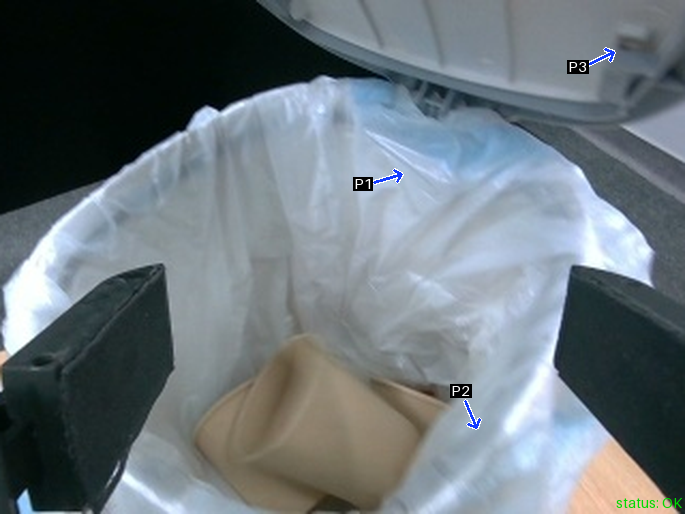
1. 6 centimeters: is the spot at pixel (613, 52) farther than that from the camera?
Yes
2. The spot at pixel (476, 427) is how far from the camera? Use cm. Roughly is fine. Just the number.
14
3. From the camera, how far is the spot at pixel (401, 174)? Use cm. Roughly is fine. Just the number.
23
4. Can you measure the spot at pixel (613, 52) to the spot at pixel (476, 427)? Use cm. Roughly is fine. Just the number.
12
